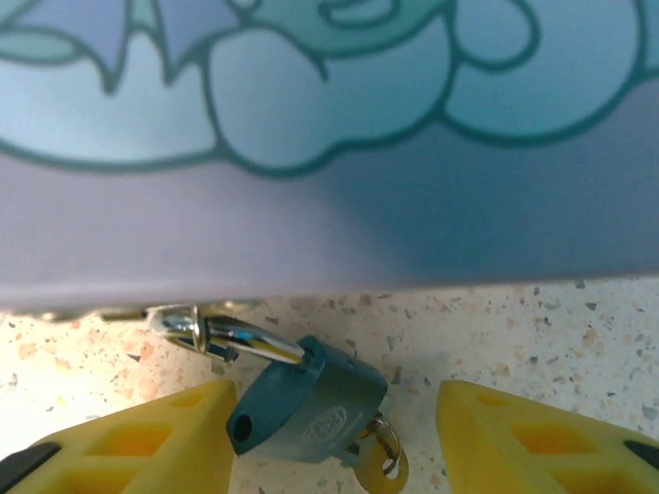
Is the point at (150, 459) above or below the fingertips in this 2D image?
In the 2D image, the point at (150, 459) is below the fingertips.
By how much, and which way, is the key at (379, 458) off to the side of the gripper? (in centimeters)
Laterally, the key at (379, 458) lies away from the gripper tips by 1.1 centimeters to the right.
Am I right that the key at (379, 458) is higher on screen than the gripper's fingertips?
No.
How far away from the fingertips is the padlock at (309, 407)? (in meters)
The gap between the jaw tips and the padlock at (309, 407) is about 0.019 meters.
